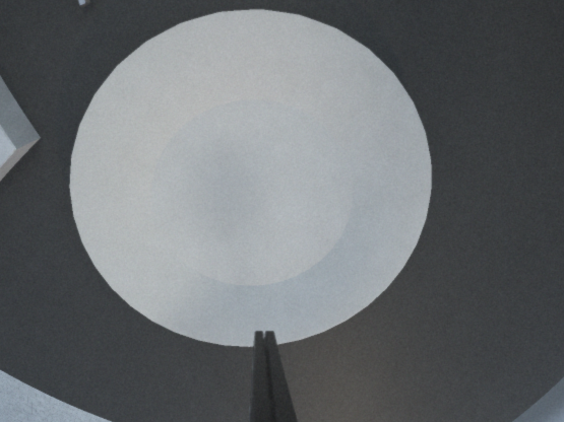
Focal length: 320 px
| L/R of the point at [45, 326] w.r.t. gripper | left |
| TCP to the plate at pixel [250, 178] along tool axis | 10 centimeters |
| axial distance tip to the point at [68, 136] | 10 centimeters |
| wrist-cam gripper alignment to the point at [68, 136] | left by 10 centimeters, up by 4 centimeters |
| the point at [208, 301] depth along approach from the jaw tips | 9 centimeters |
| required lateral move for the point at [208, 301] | left |
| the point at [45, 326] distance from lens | 23 centimeters |
